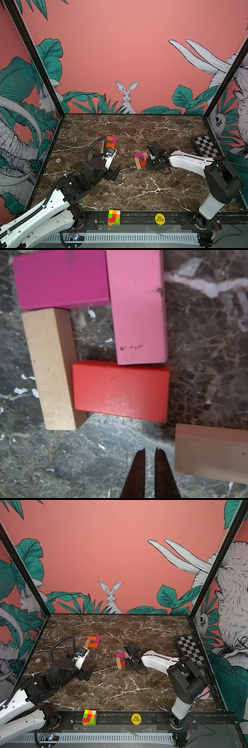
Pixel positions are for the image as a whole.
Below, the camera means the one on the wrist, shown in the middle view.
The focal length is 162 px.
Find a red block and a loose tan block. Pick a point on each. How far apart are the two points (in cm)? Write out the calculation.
Red block: pixel (122, 390), depth ≈ 9.7 cm
Loose tan block: pixel (247, 457), depth ≈ 9.1 cm
Offset across the image ≈ 7.9 cm
Depth offset = 9.7 - 9.1 = 0.6 cm
Total distance = √(offset across the image² + depth offset²) = √(7.9² + 0.6²) = 7.9 cm
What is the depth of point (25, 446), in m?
0.14
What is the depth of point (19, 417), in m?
0.14
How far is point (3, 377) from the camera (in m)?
0.13
